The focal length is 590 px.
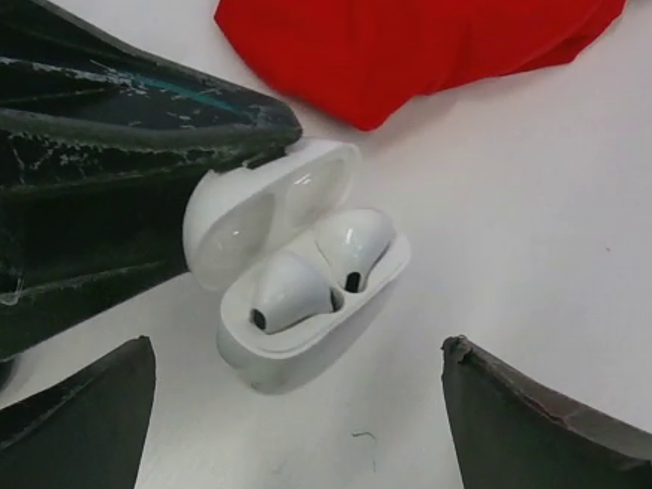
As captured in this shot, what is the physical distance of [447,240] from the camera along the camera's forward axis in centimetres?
28.5

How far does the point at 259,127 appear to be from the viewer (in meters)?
0.112

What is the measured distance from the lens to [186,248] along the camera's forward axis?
4.22 inches

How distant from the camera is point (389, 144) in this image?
0.303 meters

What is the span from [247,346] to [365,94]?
19.7cm

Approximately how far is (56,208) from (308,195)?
0.056m

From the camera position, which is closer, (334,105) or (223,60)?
(334,105)

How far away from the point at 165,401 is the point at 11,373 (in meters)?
0.064

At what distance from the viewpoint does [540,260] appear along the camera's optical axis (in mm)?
287

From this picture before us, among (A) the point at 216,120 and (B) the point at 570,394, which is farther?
(B) the point at 570,394

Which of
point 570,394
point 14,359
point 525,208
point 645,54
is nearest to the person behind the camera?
point 14,359

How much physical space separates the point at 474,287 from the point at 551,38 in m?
0.136

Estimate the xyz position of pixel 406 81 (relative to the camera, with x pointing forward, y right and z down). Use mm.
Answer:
(276, 37, -75)

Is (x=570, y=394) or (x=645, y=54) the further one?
(x=645, y=54)

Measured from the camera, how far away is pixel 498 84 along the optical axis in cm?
32.9

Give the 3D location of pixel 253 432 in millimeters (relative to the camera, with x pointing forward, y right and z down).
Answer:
(235, -30, 78)

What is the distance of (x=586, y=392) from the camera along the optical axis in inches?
10.34

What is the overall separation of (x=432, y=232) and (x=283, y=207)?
181 millimetres

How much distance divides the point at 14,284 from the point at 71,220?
0.060 feet

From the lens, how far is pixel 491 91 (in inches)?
12.87

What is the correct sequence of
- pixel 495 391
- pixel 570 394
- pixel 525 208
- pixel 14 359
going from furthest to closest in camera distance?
pixel 525 208 → pixel 570 394 → pixel 14 359 → pixel 495 391

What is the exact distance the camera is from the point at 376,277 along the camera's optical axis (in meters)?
0.113

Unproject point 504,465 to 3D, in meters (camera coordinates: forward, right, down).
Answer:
(0.103, 0.032, 0.040)
